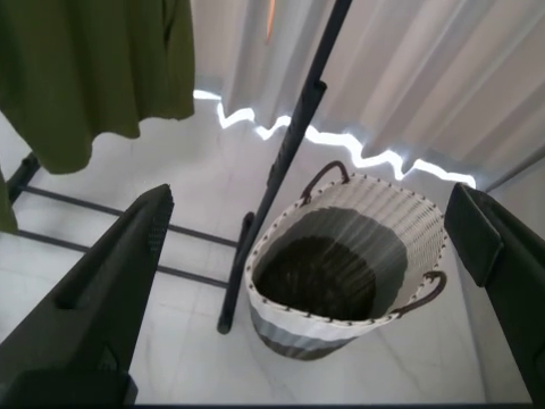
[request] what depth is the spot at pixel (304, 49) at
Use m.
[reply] 1.152 meters.
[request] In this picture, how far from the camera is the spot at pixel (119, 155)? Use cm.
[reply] 125.5 centimeters.
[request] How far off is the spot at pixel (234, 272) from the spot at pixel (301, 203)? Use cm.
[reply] 42.3 centimeters.
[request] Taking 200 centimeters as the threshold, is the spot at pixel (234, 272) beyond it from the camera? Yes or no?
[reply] No.
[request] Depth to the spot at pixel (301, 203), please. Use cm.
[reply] 79.2 centimeters.
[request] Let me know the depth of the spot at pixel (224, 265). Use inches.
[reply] 45.1 inches.
